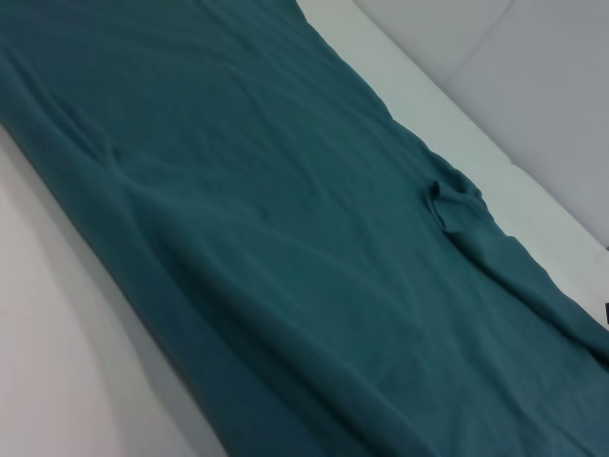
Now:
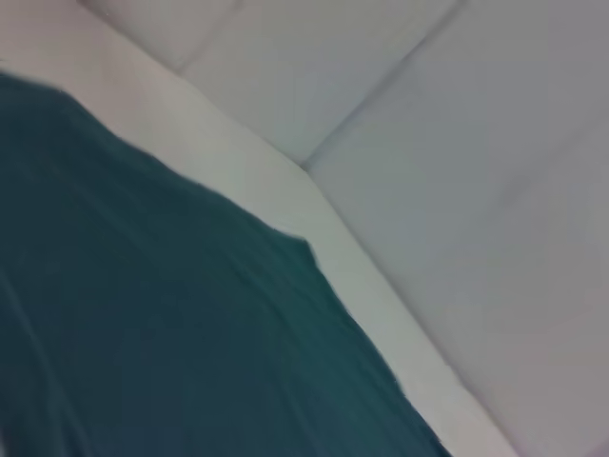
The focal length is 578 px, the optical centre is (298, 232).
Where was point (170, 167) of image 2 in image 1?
out of view
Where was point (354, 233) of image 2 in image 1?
[394, 38]
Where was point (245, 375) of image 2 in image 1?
[284, 173]
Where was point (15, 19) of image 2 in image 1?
out of view
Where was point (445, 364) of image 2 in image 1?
[508, 154]
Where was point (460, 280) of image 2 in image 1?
[516, 63]
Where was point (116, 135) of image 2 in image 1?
out of view
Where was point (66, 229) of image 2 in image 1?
[61, 49]
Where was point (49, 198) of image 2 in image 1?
[36, 20]
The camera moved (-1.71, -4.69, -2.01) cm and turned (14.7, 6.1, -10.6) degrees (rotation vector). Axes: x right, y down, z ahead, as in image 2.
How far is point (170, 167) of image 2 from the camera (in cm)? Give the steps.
Match in image 1: out of view, so can't triangulate
Depth ~ 64.3 cm
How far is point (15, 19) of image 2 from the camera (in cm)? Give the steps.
Match in image 1: out of view, so can't triangulate
Depth ~ 60.9 cm
